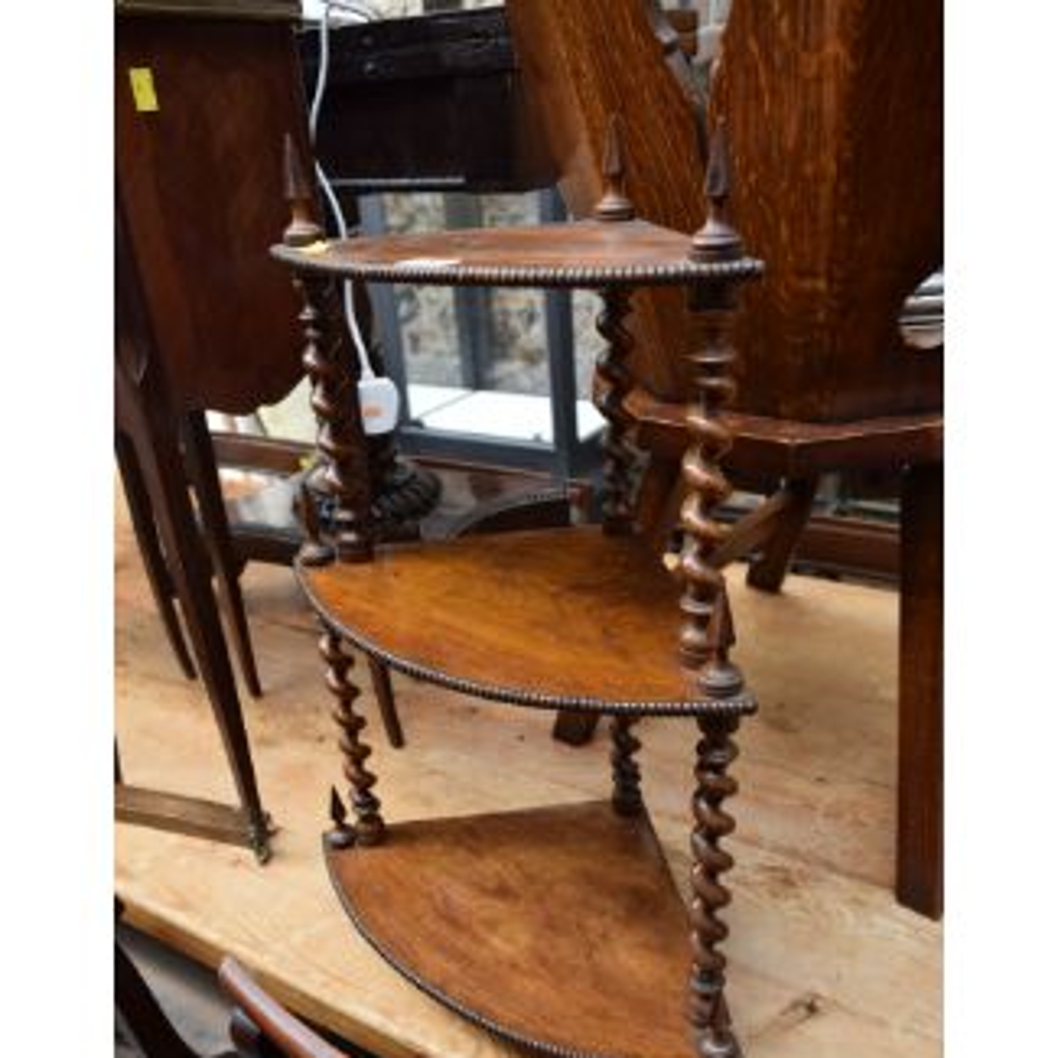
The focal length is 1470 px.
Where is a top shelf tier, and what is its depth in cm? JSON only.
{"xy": [519, 255], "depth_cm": 116.9}
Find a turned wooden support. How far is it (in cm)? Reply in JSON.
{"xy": [708, 441], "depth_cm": 110.3}
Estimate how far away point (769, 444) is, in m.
1.368
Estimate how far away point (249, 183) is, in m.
1.661
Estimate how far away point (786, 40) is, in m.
1.217
